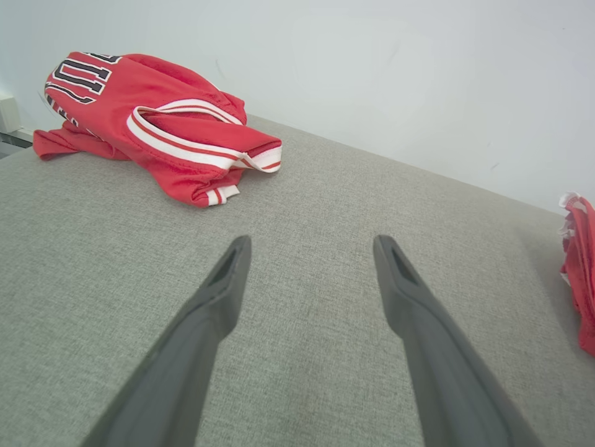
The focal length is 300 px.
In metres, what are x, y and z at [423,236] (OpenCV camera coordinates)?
(0.121, 0.013, 0.283)

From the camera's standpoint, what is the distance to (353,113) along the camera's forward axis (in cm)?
60.0

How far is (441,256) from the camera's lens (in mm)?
264

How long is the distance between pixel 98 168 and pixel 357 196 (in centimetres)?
25.3

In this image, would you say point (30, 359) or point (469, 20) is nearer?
point (30, 359)

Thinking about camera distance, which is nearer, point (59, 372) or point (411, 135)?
point (59, 372)

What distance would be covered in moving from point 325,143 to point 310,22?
26.4 centimetres

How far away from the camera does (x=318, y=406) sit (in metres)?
0.158

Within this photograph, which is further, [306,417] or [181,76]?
[181,76]

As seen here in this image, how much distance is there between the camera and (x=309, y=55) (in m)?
0.568

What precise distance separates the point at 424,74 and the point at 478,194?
260 millimetres

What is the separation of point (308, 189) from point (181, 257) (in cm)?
14.7

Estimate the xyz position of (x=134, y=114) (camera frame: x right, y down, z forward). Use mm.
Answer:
(-134, -90, 253)

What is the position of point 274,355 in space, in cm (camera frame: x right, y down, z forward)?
(-1.3, 7.8, 17.5)

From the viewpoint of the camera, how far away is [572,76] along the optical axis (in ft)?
1.588

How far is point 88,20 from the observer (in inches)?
24.39

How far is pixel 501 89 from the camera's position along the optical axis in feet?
1.711

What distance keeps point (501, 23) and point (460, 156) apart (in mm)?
227

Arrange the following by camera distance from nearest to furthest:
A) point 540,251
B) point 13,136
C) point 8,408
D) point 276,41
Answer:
point 8,408 < point 540,251 < point 276,41 < point 13,136

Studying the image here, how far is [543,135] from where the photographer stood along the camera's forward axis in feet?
1.770

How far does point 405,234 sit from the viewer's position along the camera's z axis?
0.280 m

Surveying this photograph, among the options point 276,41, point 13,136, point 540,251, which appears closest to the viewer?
point 540,251

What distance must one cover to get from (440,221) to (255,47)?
486 mm
